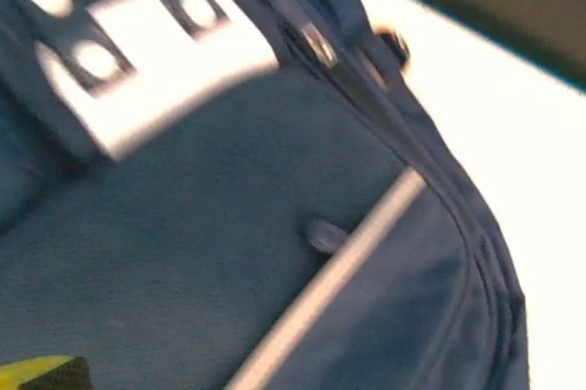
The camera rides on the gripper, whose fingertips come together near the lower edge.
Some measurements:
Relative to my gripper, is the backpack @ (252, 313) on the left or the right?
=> left
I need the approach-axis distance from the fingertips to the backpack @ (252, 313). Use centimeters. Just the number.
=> 11.2
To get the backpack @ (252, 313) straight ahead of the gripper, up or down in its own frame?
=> down
